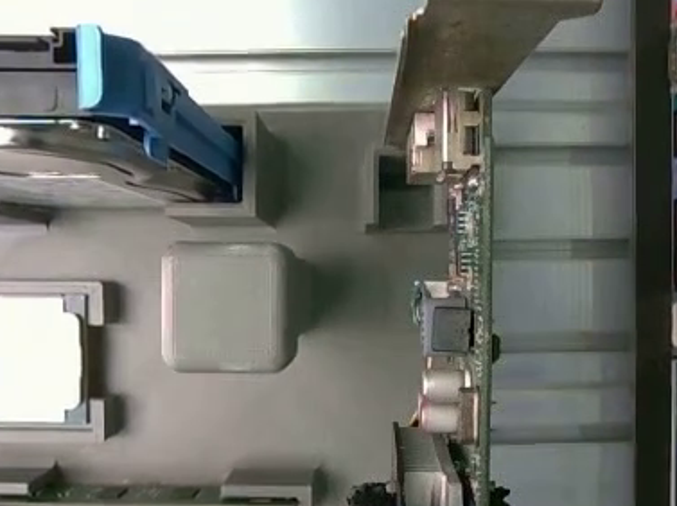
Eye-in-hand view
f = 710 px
The gpu near (476, 320) has a depth from the camera of 12.9 cm.
From the viewpoint of this photo, the spot at (634, 483) is 27.6 cm away.
The z-distance from the camera to the spot at (627, 264) is 29.2 cm.
The estimated distance from the grey parts tray near (329, 410) to the gpu near (476, 320) is 17.7 cm.
The vector from the spot at (665, 311) to the spot at (627, 264) has a length of 2.7 cm.
